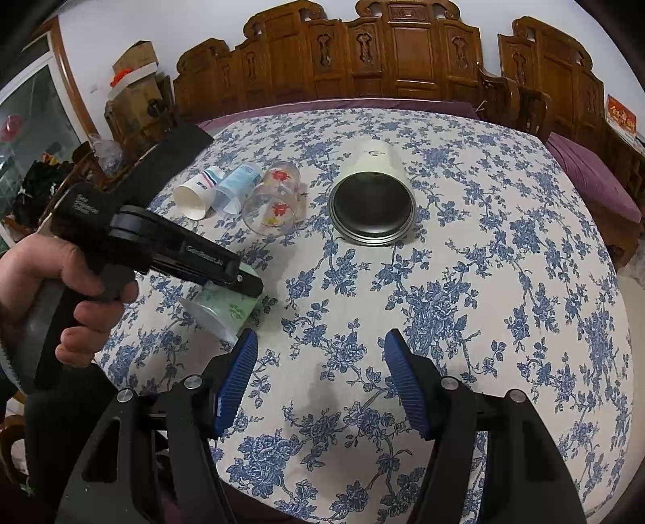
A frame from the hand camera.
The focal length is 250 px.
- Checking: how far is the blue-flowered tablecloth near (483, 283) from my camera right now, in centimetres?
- 21.6 cm
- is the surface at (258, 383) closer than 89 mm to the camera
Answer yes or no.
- no
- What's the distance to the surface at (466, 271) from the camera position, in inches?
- 9.0 in
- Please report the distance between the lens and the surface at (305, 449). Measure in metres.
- 0.159 m
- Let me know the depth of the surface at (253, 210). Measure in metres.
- 0.338 m
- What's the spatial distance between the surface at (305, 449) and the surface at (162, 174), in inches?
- 8.6 in
